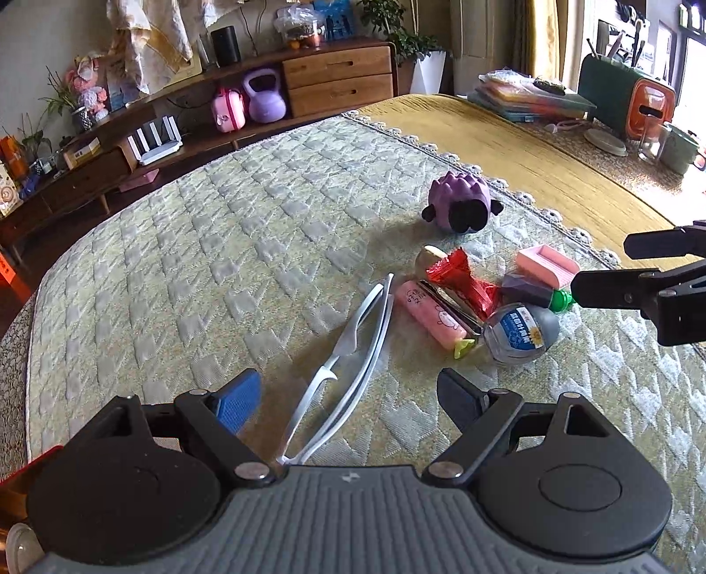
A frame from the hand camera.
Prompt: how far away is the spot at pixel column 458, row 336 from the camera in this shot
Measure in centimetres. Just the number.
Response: 18

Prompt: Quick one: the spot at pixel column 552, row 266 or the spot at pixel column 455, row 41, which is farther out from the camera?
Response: spot at pixel column 455, row 41

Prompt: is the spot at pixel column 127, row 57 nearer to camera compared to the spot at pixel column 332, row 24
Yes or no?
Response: yes

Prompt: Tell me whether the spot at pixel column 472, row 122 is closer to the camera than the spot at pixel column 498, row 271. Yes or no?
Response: no

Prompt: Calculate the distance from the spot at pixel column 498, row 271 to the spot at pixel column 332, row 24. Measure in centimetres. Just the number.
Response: 173

